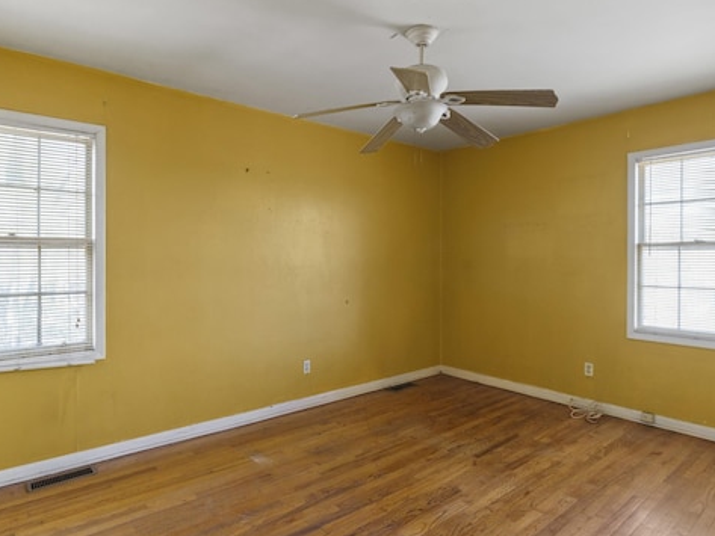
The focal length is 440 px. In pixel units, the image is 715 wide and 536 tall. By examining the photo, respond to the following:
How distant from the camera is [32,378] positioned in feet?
9.27

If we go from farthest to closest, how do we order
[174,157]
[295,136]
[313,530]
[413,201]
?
[413,201], [295,136], [174,157], [313,530]

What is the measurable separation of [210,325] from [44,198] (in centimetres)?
143

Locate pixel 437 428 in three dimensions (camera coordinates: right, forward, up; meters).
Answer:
(0.65, 3.65, -1.31)

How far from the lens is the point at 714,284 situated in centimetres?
345

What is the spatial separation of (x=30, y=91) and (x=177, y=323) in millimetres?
1797

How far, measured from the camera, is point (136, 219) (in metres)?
3.20

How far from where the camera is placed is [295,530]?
7.47 ft

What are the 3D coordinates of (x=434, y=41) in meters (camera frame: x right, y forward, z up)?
(0.45, 2.61, 1.33)

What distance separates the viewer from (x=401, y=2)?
2.22 meters

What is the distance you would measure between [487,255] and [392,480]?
2896 mm

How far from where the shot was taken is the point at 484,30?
249 centimetres

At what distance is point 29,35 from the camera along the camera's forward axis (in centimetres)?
254

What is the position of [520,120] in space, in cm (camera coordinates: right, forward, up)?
(150, 409, 136)

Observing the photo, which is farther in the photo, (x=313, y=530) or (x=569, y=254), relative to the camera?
(x=569, y=254)

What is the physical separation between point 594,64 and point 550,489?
8.91 ft

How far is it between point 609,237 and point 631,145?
2.63 ft

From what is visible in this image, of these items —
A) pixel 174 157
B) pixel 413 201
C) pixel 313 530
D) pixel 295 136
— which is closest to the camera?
pixel 313 530

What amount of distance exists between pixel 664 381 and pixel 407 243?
8.81ft

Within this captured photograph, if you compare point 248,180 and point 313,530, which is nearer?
point 313,530

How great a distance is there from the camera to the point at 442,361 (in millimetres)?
5435

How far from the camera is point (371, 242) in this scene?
4707 millimetres

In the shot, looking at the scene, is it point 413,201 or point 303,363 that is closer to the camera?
point 303,363
